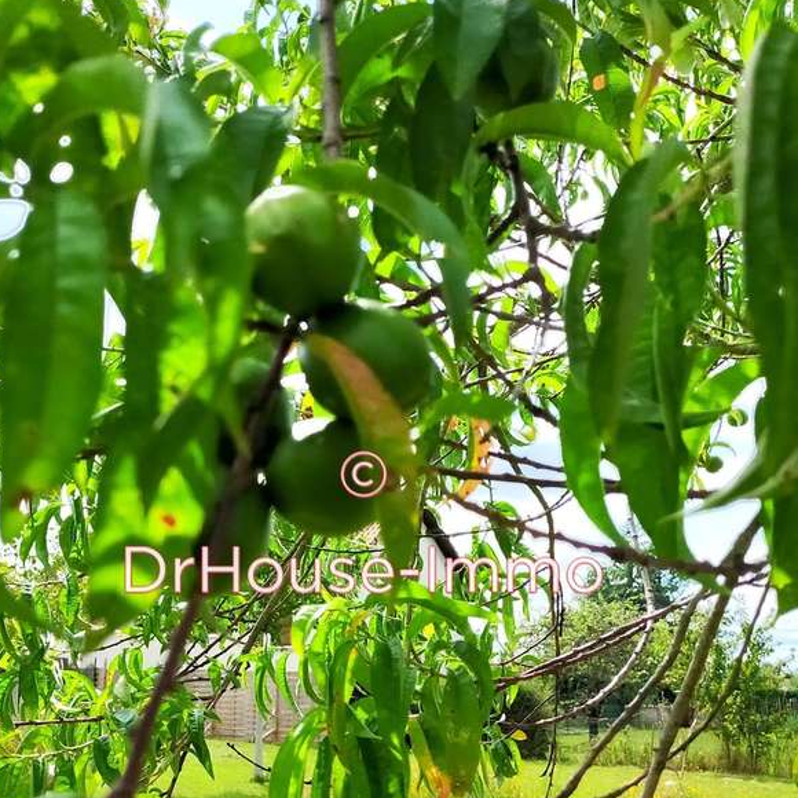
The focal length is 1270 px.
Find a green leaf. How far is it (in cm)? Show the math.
Location: (793, 242)
Opposite edges: (784, 28), (784, 458)
Size in pixels = 458 - 28 = 430 px
Actual size ≈ 11.5 cm
Distance = focal length × actual size / size in pixels = 1270 × 11.5 / 430 = 34.0 cm
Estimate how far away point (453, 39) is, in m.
0.365
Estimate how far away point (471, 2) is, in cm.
36.6
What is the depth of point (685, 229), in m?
0.363
